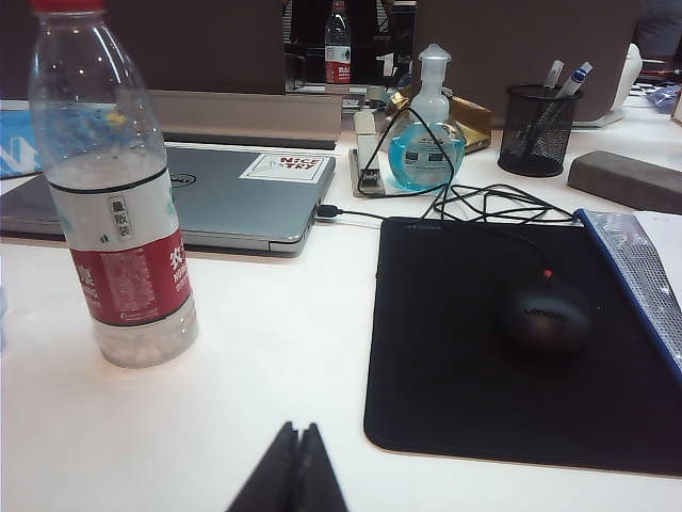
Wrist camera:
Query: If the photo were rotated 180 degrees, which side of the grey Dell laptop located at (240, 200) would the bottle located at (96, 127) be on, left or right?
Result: Right
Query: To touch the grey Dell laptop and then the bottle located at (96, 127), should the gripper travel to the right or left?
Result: Left
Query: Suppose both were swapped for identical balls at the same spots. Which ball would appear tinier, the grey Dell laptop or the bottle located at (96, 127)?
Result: The grey Dell laptop
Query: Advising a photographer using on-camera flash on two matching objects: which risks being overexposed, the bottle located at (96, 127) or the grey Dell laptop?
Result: The bottle
